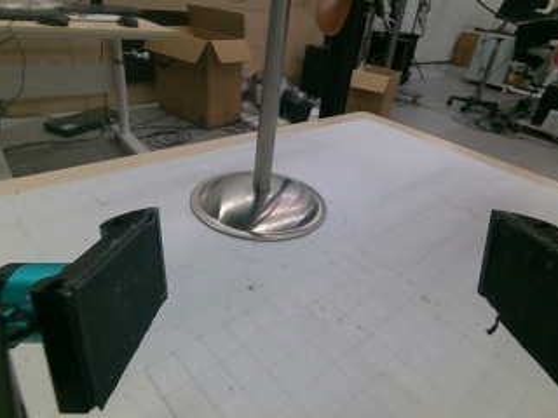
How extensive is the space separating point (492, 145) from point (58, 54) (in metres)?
2.80

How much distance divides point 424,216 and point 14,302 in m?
0.43

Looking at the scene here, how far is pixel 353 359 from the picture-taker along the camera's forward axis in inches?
10.09

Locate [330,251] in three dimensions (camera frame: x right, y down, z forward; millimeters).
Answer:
(49, 40, 358)

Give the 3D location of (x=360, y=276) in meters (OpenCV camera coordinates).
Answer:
(0.071, 0.059, 0.332)

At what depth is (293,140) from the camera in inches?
23.75

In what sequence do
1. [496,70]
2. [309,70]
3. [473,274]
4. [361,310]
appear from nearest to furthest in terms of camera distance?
[361,310] < [473,274] < [309,70] < [496,70]

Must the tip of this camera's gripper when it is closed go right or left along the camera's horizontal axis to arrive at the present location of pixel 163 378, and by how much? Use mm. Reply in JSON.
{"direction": "left", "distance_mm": 82}

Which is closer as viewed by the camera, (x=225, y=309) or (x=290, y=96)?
(x=225, y=309)

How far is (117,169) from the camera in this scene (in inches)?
17.83

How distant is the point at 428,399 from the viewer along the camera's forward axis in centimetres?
23.6

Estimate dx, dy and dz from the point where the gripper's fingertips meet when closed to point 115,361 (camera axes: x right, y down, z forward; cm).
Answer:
(-4.2, 2.1, -4.2)

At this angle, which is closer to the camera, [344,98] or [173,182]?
[173,182]

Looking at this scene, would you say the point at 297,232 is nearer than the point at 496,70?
Yes

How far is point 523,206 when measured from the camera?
0.49 metres

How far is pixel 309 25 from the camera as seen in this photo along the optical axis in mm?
3112

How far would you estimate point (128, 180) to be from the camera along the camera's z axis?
433 millimetres

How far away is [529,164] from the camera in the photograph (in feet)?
8.04

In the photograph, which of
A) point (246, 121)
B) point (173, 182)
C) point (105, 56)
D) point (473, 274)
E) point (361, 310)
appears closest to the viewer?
point (361, 310)

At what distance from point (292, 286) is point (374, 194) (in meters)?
0.21

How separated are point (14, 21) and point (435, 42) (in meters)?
4.46

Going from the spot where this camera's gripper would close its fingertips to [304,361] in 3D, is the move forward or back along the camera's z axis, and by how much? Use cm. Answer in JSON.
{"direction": "forward", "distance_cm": 13.7}

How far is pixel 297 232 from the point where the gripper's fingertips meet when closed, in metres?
0.26

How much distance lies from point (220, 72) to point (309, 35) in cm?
132.7

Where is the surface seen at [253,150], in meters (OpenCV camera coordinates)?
(-0.036, -0.084, 0.547)

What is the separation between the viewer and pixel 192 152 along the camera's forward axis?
1.705 feet

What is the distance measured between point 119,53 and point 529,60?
371.0 centimetres
